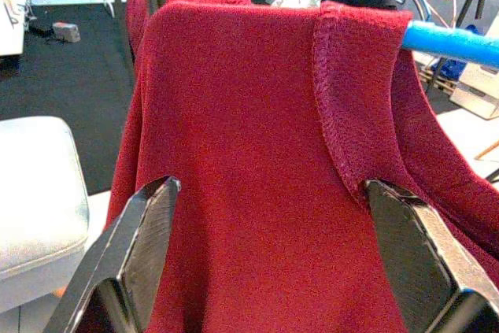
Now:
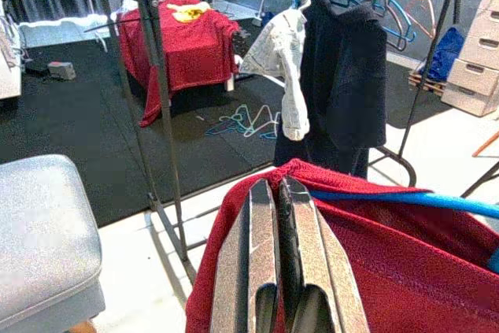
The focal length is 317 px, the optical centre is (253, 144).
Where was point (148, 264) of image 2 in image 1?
hidden
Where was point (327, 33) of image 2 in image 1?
hidden
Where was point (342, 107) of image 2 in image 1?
hidden
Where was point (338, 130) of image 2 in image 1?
hidden
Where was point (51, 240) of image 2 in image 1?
[39, 203]
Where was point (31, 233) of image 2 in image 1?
[20, 194]
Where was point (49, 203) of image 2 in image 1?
[40, 165]
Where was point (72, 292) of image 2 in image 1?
[57, 257]
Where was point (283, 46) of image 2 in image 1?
hidden
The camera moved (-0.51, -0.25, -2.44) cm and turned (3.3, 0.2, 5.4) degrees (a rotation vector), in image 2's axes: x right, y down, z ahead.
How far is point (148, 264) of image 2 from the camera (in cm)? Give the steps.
Same point in image 1: hidden, so can't triangulate
Estimated depth ≈ 108.5 cm
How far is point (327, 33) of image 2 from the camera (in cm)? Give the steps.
Same point in image 1: hidden, so can't triangulate
Estimated depth ≈ 79.3 cm
